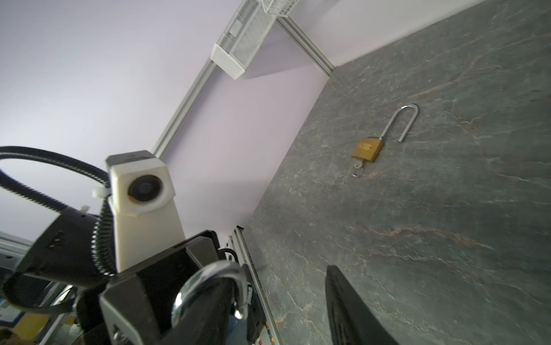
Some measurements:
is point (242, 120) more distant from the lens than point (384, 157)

Yep.

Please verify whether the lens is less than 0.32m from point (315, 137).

Nope.

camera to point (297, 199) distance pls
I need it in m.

0.542

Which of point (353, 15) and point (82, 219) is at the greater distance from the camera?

point (353, 15)

